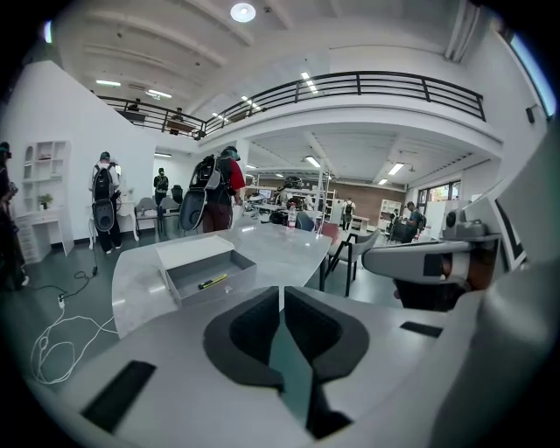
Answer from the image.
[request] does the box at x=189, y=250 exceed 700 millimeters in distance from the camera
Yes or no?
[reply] no
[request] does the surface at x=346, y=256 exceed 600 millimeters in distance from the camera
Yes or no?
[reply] yes
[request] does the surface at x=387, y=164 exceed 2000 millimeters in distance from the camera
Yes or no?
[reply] yes
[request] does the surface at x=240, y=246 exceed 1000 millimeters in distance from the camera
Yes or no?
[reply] no
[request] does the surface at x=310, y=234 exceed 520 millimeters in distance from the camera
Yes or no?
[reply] yes
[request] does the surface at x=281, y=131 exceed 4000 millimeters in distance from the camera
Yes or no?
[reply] no
